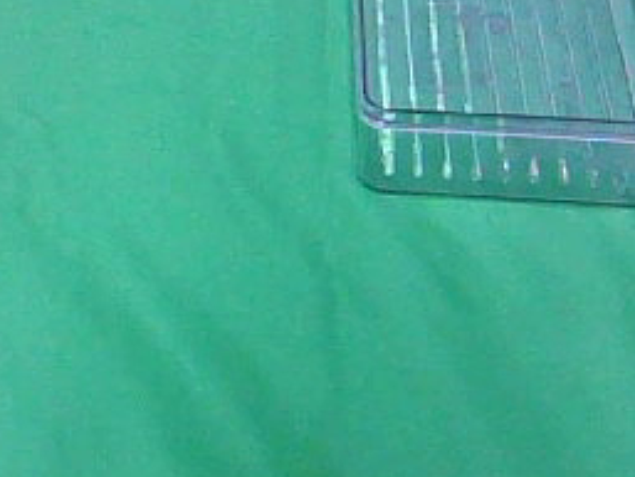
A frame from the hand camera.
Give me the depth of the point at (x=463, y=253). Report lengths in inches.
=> Approximately 17.8 inches.
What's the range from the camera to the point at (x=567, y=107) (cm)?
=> It's about 49.9 centimetres away.
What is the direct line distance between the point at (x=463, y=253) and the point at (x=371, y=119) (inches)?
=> 2.4 inches
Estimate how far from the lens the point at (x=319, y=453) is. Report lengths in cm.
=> 39.8 centimetres or so.
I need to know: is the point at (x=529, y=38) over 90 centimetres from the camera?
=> Nope
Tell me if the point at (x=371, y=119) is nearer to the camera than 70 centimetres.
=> Yep
